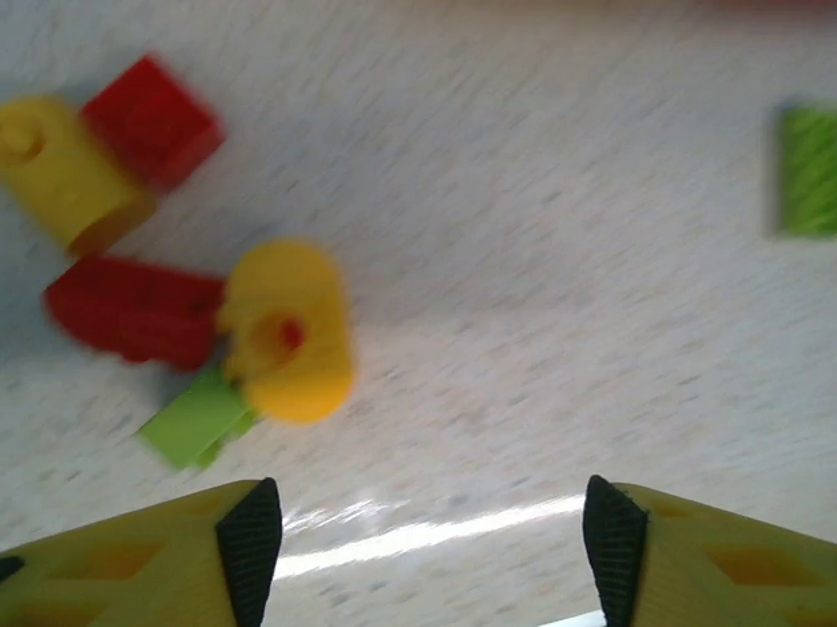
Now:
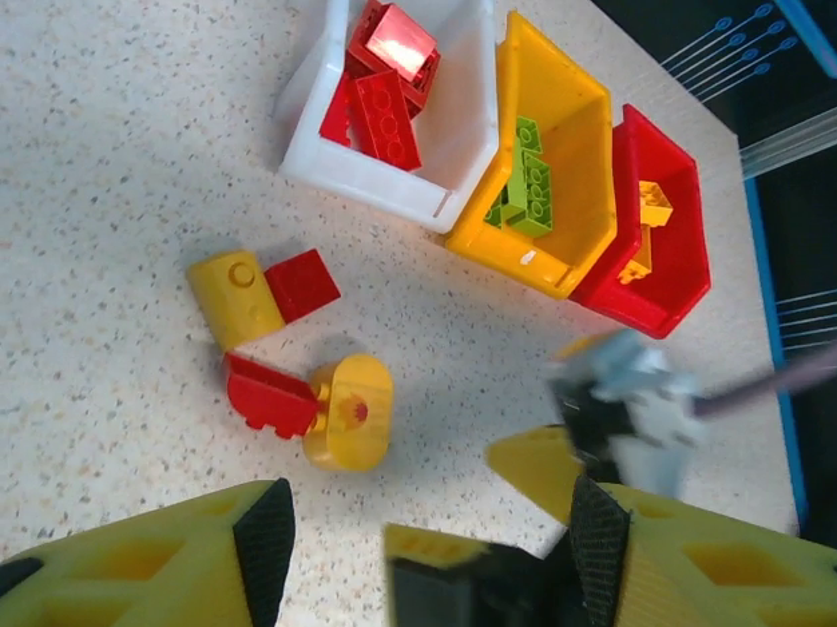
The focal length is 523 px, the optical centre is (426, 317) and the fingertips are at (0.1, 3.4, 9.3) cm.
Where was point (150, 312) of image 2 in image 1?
out of view
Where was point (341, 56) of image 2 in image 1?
out of view
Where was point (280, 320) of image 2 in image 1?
[126, 189]
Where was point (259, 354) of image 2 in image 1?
[146, 247]
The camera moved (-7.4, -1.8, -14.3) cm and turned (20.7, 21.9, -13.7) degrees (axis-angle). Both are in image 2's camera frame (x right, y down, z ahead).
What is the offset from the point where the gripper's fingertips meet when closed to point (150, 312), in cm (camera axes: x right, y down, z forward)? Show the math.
Same point in image 1: out of view, so can't triangulate
Depth by eye ~ 25.8 cm
Right of the camera ~ -13.8 cm
Down from the camera ~ -0.3 cm
From the fingertips = (right, down, depth) - fingertips = (-13.8, -0.3, 25.8) - (0.1, 3.4, 9.3) = (-13.9, -3.7, 16.5) cm
Between the fingers? no
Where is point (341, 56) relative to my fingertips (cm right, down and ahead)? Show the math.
Same point in image 1: out of view, so can't triangulate
Depth by eye ~ 26.7 cm
Right of the camera ~ -4.4 cm
Down from the camera ~ -13.5 cm
From the fingertips = (right, down, depth) - fingertips = (-4.4, -13.5, 26.7) - (0.1, 3.4, 9.3) = (-4.5, -16.9, 17.4) cm
Between the fingers? no
